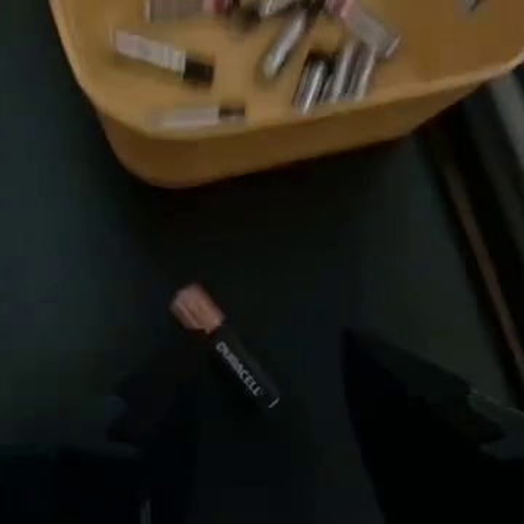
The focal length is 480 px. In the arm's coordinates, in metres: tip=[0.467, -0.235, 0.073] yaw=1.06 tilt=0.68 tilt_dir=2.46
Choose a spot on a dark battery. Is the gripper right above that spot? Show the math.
Dark battery: at (226, 351)
Spot straight below the gripper: (227, 372)
Error right in the image ≈ 0.000 m
Error up in the image ≈ 0.007 m
Image right, in the arm's axes = (cos(yaw), sin(yaw)) = (cos(1.06), sin(1.06)) = (0.489, 0.872)
Image up, in the arm's axes = (-sin(yaw), cos(yaw)) = (-0.872, 0.489)
Move = error right · image right + error up · image up = 0.000 · (0.489, 0.872) + 0.007 · (-0.872, 0.489) = (-0.006, 0.003) m
Target = tip + move = (0.467, -0.235) + (-0.006, 0.003) = (0.461, -0.232) m
Distance to move = √((-0.006)² + 0.003²) = 0.007 m
Lined up (within 0.02 m)? 0.007 < 0.02, so yes
